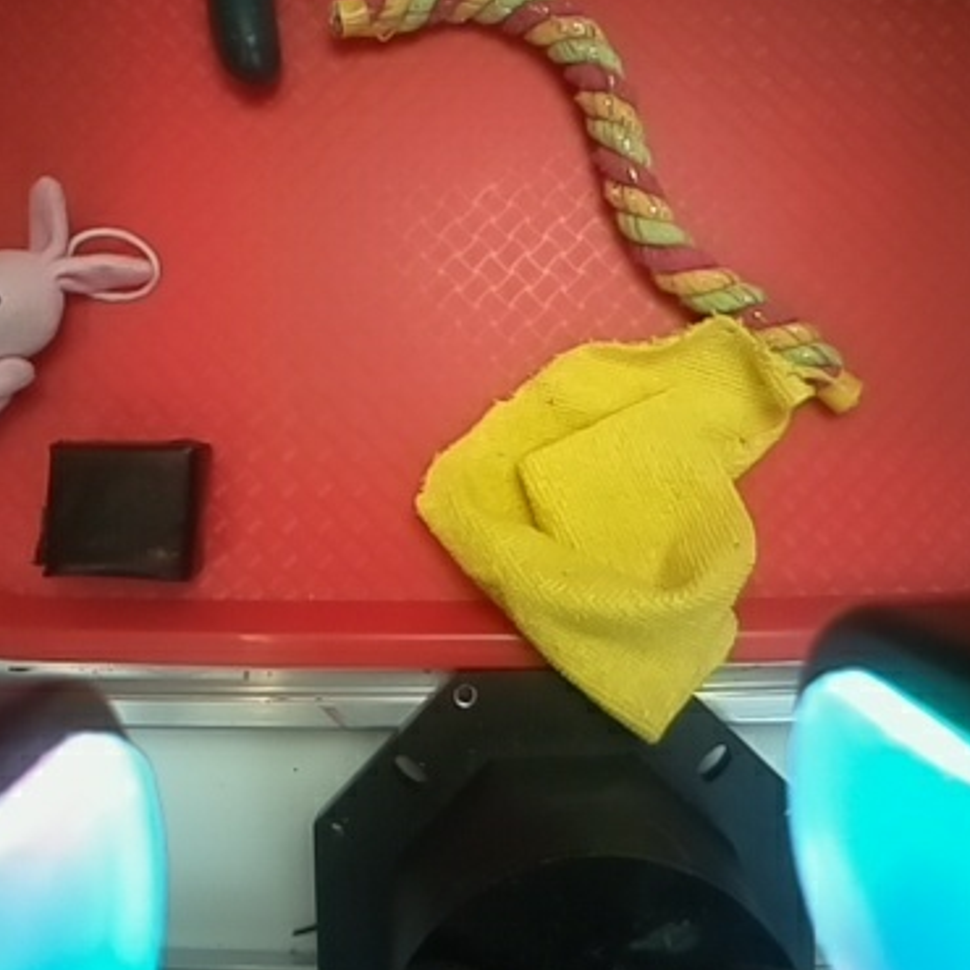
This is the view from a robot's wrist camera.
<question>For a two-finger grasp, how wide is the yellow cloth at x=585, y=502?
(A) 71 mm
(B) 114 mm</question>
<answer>(B) 114 mm</answer>
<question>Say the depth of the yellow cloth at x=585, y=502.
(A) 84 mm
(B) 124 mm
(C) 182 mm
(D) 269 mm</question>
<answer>(D) 269 mm</answer>
